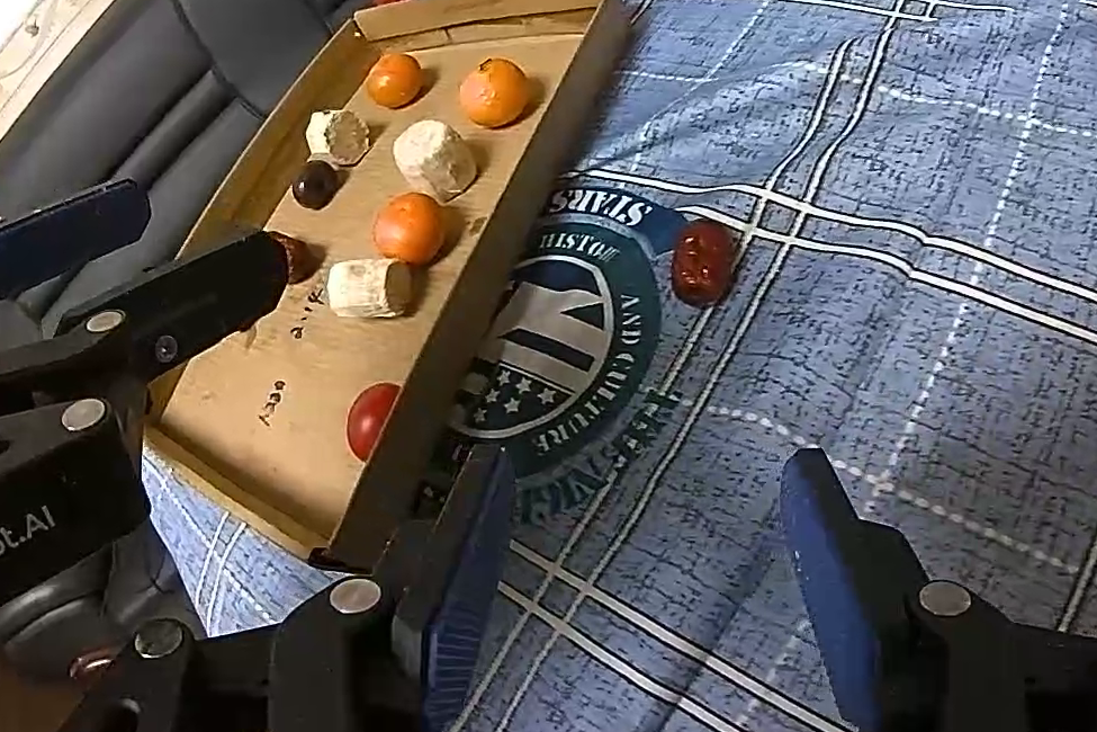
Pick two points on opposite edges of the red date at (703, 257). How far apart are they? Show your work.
Real size: about 3.1 cm
Edge pixels: (696, 306), (709, 220)
Apparent size = sqrt((709 - 696)^2 + (306 - 220)^2) = 87 px
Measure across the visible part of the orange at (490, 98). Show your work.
Real size: about 3.5 cm
Edge pixels: (470, 119), (520, 68)
Apparent size = sqrt((520 - 470)^2 + (119 - 68)^2) = 71 px
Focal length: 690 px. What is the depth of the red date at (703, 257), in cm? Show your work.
Distance from the camera = focal length * real size / apparent size = 690 * 3.1 / 87 = 24.6 cm
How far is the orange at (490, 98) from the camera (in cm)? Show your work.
Distance from the camera = focal length * real size / apparent size = 690 * 3.5 / 71 = 34.0 cm
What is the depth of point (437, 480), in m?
0.248
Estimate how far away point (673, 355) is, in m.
0.243
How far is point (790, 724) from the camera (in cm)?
16.1
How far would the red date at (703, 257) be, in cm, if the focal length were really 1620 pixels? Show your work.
Distance from the camera = focal length * real size / apparent size = 1620 * 3.1 / 87 = 57.7 cm
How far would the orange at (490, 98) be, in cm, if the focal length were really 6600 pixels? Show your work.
Distance from the camera = focal length * real size / apparent size = 6600 * 3.5 / 71 = 325.4 cm
